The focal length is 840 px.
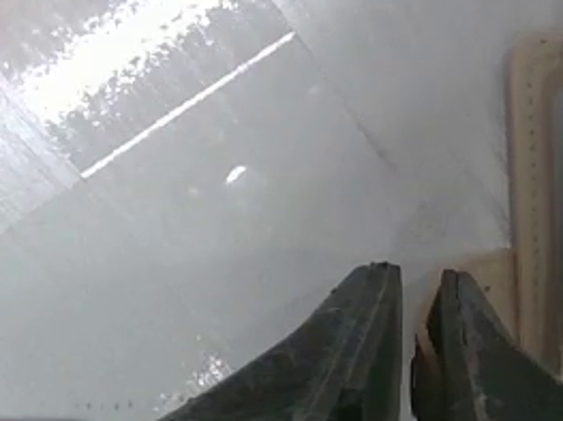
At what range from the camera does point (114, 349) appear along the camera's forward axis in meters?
0.18

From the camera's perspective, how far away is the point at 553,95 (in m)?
0.15

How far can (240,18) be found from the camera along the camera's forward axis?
15.8cm

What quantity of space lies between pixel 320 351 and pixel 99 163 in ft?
0.27

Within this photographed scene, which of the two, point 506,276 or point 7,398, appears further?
point 7,398

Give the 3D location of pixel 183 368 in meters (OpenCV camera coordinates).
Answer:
(-0.019, 0.032, 0.178)

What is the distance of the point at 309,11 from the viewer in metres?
0.16

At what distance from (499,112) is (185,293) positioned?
72mm

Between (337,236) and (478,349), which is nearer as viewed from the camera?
(478,349)

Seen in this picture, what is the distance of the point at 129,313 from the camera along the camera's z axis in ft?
0.58

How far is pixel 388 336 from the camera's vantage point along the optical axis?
0.12 meters

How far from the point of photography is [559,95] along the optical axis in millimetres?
152

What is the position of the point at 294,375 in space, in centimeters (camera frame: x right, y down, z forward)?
(0.2, 1.8, 9.5)

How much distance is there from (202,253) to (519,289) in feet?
0.20

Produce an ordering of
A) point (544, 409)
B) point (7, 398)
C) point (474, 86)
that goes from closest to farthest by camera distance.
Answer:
point (544, 409) → point (474, 86) → point (7, 398)

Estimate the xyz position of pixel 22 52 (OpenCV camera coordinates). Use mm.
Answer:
(-47, -29, 165)

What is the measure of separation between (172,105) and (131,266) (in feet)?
0.11

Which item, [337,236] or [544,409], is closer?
[544,409]

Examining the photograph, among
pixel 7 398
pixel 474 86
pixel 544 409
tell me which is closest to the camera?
pixel 544 409

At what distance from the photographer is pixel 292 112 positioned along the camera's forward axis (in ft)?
0.53

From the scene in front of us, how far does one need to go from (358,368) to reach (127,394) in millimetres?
95

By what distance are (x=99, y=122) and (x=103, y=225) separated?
0.02m

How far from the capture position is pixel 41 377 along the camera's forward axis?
0.18 meters
